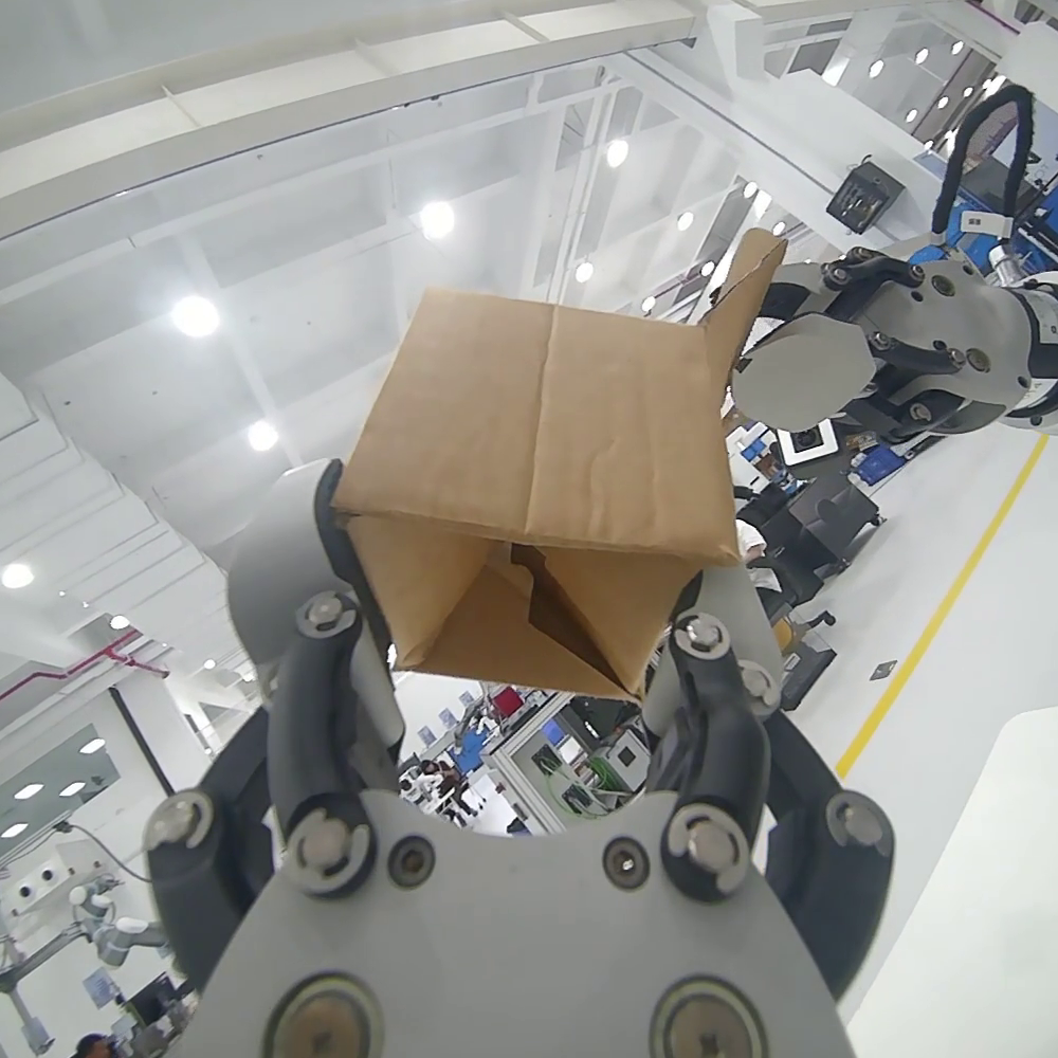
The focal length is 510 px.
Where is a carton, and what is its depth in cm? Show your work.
Pixel: (542, 452)
Endpoints: (368, 415), (730, 475)
Span in the image = √((730 − 368)² + (475 − 415)²) = 367 px
Actual span ≈ 8.4 cm
Distance from the camera = focal length × actual span / span in the image = 510 × 8.4 / 367 = 11.7 cm
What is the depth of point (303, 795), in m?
0.068
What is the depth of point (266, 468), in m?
4.805
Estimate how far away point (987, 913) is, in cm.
34.9
